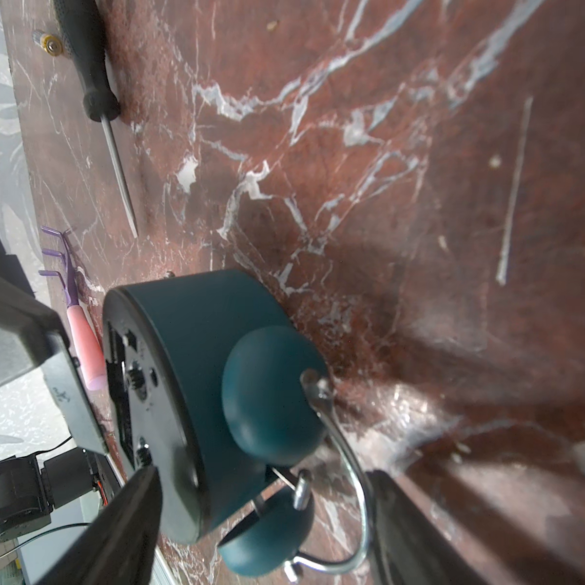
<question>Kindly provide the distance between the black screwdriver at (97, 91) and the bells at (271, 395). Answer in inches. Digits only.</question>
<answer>8.4</answer>
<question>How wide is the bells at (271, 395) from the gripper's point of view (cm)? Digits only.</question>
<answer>2.3</answer>
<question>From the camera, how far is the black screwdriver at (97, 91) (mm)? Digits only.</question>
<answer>203</answer>
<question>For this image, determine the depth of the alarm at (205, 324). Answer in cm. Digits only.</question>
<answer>10.5</answer>
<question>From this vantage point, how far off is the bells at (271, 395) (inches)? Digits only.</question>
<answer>3.3</answer>
